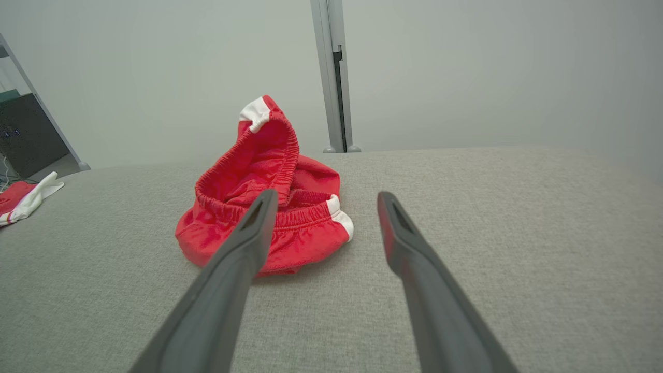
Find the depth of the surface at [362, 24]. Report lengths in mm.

543

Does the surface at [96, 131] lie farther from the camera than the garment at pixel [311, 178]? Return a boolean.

True

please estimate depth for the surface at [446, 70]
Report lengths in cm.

56.5

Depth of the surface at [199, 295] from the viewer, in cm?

6.1

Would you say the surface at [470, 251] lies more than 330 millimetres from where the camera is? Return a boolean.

False

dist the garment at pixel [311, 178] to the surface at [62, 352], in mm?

252

